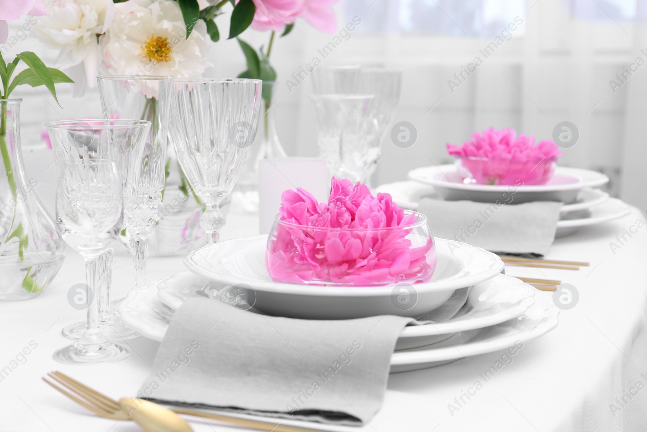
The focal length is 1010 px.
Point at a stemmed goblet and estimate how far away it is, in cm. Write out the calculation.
Pixel: (127, 164)
Edges: (102, 119), (109, 335)
Span in the image = √((109 − 102)² + (335 − 119)²) = 216 px
True span ≈ 14.9 cm
Depth = focal length × true span / span in the image = 1010 × 14.9 / 216 = 69.7 cm
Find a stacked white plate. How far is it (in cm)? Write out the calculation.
Pixel: (417, 343)
Edges: (129, 294), (556, 313)
Span in the image = √((556 − 129)² + (313 − 294)²) = 427 px
True span ≈ 29.1 cm
Depth = focal length × true span / span in the image = 1010 × 29.1 / 427 = 68.8 cm
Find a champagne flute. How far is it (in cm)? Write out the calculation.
Pixel: (90, 240)
Edges: (89, 158), (92, 362)
Span in the image = √((92 − 89)² + (362 − 158)²) = 204 px
True span ≈ 13.6 cm
Depth = focal length × true span / span in the image = 1010 × 13.6 / 204 = 67.3 cm
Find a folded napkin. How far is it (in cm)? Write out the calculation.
Pixel: (273, 364)
Edges: (155, 358), (388, 368)
Span in the image = √((388 − 155)² + (368 − 358)²) = 233 px
True span ≈ 14.3 cm
Depth = focal length × true span / span in the image = 1010 × 14.3 / 233 = 62.0 cm
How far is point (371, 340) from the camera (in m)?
0.62
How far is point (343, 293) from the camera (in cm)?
64.8
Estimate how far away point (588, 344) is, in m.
0.71
